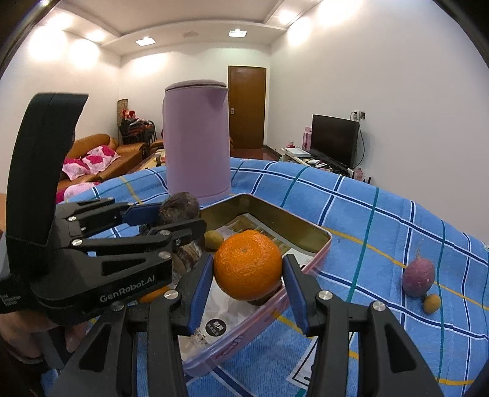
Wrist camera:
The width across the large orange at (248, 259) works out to 4.3 centimetres.
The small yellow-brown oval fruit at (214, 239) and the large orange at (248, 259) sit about 12.7 centimetres from each other.
